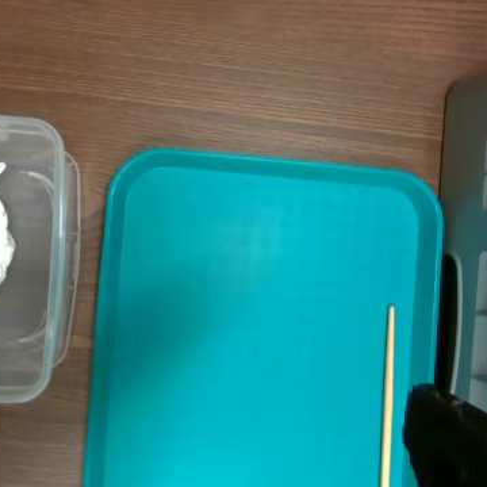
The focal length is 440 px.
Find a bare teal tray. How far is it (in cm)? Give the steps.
Pixel: (267, 250)
Edges: (98, 315), (435, 341)
Apparent span = sqrt((435 - 98)^2 + (341 - 315)^2) = 338 px
Actual span ≈ 30.4 cm
Depth = focal length * actual span / apparent span = 440 * 30.4 / 338 = 39.6 cm
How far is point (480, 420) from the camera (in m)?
0.074
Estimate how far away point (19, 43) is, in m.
0.389
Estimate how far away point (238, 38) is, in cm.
40.6
